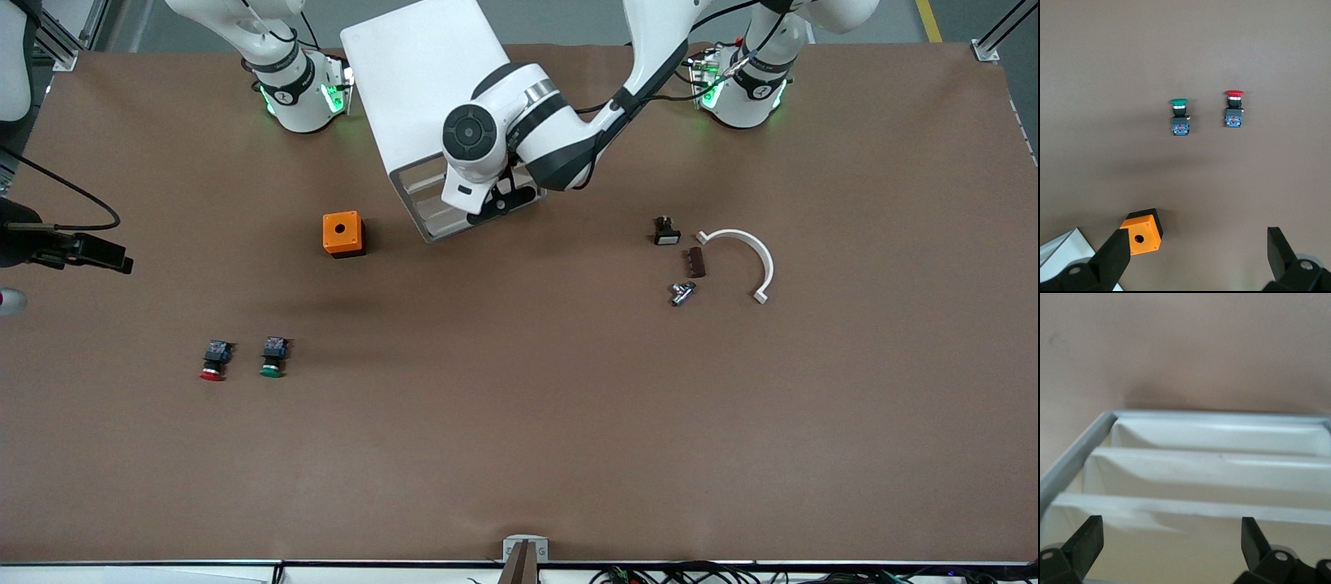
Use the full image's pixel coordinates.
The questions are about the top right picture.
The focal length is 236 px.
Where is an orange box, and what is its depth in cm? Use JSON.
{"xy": [1144, 232], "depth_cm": 54.0}
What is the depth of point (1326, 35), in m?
0.496
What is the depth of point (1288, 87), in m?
0.523
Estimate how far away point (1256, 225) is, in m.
0.611
